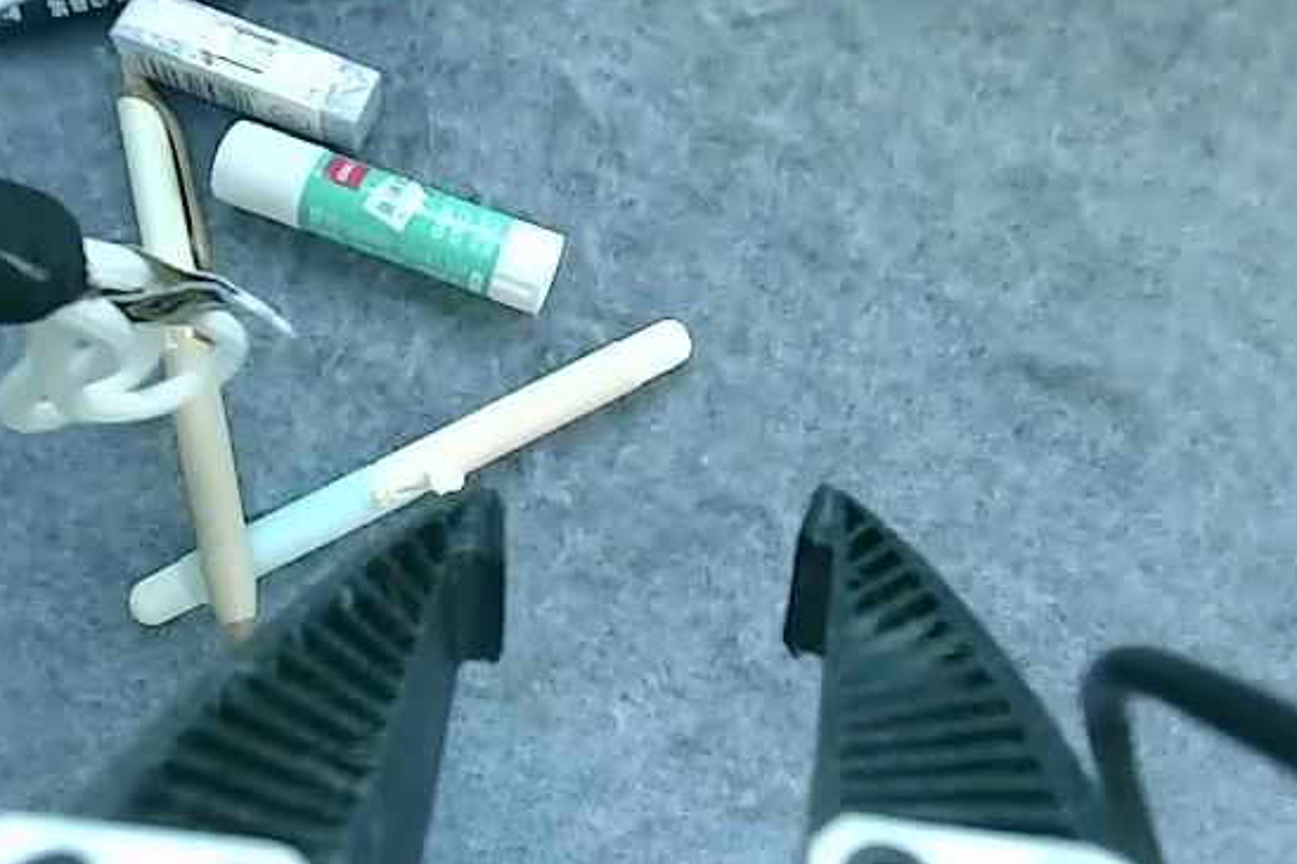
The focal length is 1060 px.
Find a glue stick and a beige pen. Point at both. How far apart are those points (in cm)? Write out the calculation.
Glue stick: at (275, 176), depth ≈ 24.9 cm
Beige pen: at (173, 237), depth ≈ 25.5 cm
Gap in the image plane ≈ 3.0 cm
Depth gap = 25.5 - 24.9 = 0.6 cm
Distance = √(gap in the image plane² + depth gap²) = √(3.0² + 0.6²) = 3.1 cm
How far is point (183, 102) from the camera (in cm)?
26.4
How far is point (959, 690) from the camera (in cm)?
9.3
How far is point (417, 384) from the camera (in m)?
0.26
